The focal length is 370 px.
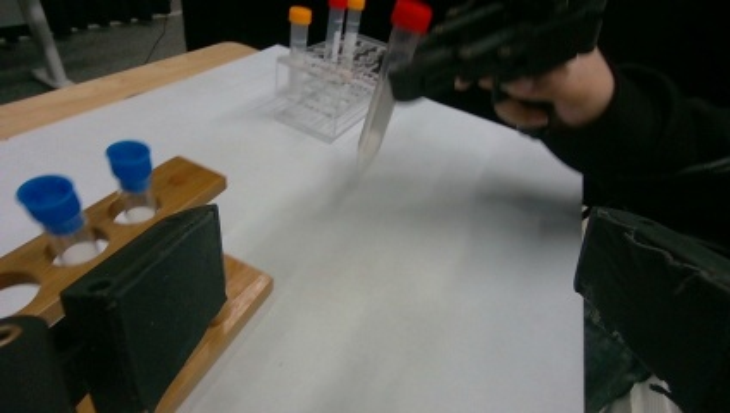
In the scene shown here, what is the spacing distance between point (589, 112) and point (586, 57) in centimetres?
3.8

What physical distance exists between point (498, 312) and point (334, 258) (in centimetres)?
13.1

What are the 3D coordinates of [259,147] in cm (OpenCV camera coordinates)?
(-10.9, -6.2, 38.9)

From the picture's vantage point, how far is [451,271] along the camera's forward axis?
30.6 cm

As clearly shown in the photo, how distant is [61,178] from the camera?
0.441ft

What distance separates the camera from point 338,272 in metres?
0.283

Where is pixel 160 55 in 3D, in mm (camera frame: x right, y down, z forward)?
(-1043, -775, 1908)

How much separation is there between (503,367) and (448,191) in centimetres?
18.9

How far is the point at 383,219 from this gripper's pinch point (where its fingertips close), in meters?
0.226

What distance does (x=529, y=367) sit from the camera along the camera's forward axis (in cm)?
25.1

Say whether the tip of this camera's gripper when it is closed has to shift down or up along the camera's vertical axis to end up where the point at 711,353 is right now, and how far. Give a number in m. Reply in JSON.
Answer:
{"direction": "down", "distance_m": 0.017}

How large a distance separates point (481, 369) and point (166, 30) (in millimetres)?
2574

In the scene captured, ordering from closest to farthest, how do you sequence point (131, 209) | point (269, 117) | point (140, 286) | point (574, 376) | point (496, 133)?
1. point (140, 286)
2. point (131, 209)
3. point (574, 376)
4. point (269, 117)
5. point (496, 133)

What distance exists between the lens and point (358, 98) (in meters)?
0.461

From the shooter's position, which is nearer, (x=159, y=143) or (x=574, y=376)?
(x=574, y=376)

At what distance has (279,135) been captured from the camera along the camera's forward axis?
1.364ft

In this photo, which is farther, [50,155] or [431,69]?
[50,155]

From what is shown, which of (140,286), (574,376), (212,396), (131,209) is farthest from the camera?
(574,376)

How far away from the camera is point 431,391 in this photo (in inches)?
8.92

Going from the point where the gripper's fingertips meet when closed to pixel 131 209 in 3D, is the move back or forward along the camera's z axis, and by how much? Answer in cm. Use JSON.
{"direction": "forward", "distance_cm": 5.8}

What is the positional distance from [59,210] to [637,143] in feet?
1.152

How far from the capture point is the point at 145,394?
0.060 m

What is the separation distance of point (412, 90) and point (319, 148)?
0.198m

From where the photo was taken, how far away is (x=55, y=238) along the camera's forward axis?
14.0 centimetres

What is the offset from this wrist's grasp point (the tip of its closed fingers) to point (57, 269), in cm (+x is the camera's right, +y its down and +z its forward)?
(-13.4, 1.9, 3.6)

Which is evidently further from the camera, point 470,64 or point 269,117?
point 269,117

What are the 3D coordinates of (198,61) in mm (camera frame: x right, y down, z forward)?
(-252, -222, 567)
